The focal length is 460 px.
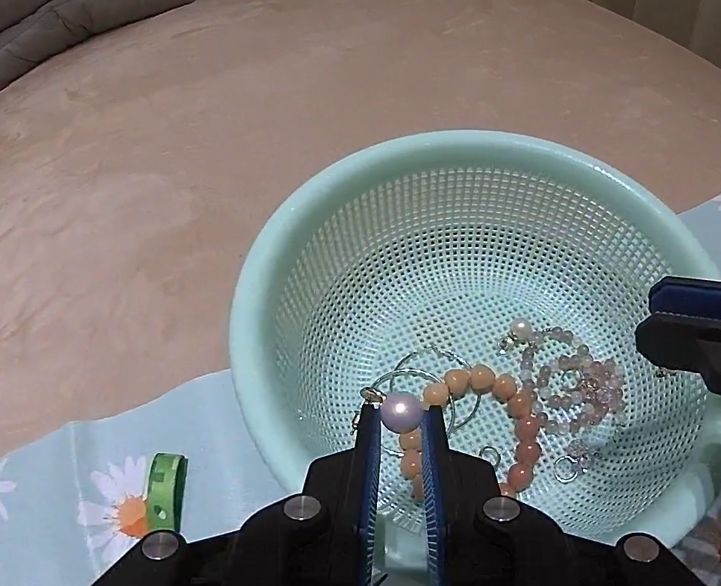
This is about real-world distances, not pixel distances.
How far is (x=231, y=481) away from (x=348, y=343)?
9.2 cm

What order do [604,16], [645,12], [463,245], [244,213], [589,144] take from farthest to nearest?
[645,12], [604,16], [589,144], [244,213], [463,245]

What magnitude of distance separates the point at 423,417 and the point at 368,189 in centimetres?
12.9

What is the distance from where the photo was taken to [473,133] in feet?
0.72

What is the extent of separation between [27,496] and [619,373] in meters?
0.33

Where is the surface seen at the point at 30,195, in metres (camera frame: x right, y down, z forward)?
(-0.351, -0.104, 0.387)

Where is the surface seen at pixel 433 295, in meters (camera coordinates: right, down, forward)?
(0.040, 0.001, 0.254)

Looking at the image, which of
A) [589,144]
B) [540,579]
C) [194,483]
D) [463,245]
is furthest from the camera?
[589,144]

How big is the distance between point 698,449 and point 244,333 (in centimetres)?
17.0

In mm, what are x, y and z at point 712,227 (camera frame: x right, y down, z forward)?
(264, -52, 271)

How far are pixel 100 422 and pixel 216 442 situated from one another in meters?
0.07

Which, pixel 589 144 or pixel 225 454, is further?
pixel 589 144

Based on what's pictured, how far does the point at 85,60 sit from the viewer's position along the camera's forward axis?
706 millimetres

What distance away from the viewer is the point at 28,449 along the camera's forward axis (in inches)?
8.19

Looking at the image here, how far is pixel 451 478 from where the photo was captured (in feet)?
0.29

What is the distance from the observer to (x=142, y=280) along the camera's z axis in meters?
0.28

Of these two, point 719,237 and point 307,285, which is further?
point 719,237

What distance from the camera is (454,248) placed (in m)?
0.26

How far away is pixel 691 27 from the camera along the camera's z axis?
2.994 feet

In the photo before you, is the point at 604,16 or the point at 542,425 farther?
the point at 604,16

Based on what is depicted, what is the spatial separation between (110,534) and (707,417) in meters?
0.27

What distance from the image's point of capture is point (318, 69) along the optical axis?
47.5 cm

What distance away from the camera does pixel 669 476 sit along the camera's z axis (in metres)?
0.13
